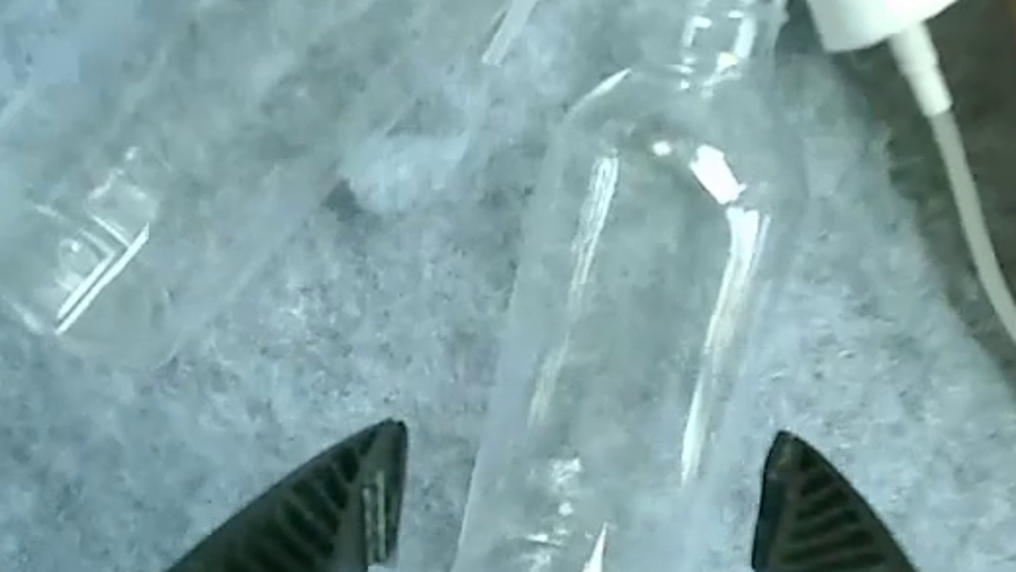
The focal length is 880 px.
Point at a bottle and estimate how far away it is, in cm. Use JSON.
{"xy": [664, 210], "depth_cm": 16.1}
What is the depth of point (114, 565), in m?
0.180
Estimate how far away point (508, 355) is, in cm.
16.9
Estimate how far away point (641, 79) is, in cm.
15.4
